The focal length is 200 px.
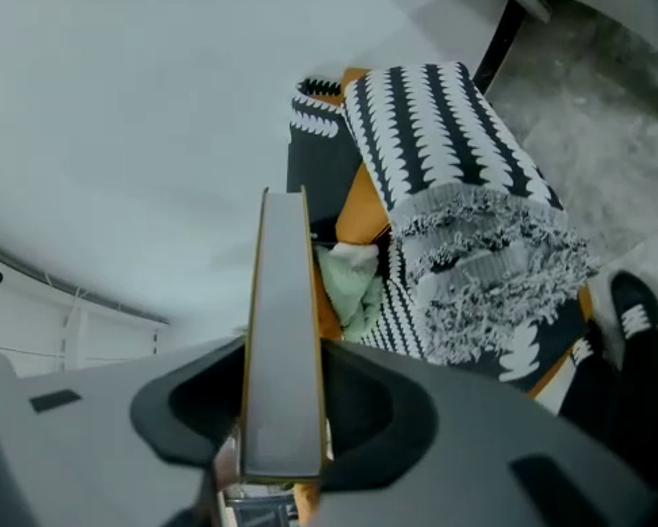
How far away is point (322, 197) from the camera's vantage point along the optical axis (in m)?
0.67

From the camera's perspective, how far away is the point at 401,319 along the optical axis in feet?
1.98

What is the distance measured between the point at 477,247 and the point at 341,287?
0.49 m

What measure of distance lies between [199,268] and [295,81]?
4.016 ft

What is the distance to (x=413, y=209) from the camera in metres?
0.24

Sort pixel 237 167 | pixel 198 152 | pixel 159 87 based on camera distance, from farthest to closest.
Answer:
pixel 237 167 → pixel 198 152 → pixel 159 87

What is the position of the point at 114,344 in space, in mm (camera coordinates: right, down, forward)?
(-2636, 1150, 1676)

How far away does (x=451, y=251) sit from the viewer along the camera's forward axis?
0.663 feet

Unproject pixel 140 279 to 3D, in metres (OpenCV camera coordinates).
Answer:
(-1.422, 0.164, 1.169)

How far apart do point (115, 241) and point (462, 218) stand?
136.0cm

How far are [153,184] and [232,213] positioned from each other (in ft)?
1.08

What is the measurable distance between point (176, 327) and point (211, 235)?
3.10 meters

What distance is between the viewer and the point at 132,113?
285 mm

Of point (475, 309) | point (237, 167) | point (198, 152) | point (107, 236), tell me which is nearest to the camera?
point (475, 309)

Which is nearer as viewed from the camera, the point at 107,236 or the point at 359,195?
the point at 359,195

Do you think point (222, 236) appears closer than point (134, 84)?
No

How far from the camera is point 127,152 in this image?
0.37 m

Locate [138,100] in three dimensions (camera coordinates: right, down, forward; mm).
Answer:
(-445, -393, 269)

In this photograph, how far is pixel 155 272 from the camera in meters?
1.11

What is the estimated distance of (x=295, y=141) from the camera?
491 millimetres

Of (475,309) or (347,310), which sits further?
(347,310)

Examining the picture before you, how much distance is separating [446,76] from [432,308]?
0.37 m

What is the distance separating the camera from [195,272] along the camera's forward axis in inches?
48.31
